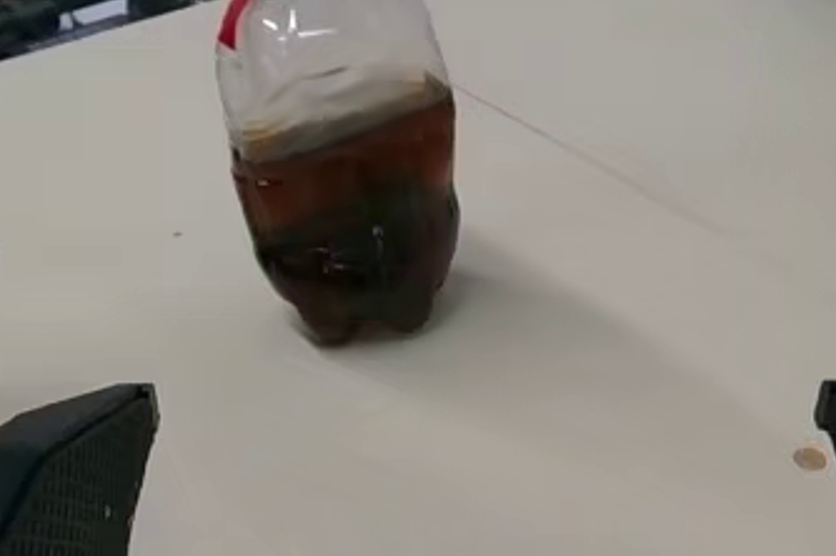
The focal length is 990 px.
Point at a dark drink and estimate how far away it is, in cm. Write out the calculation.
Pixel: (346, 214)
Endpoints: (220, 104), (447, 68)
Size in pixels = √((447 - 220)² + (104 - 68)²) = 230 px
Actual size ≈ 7.0 cm
Depth = focal length × actual size / size in pixels = 990 × 7.0 / 230 = 30.1 cm
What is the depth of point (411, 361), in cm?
33.1
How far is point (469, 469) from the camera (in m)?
0.286
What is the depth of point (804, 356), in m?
0.305
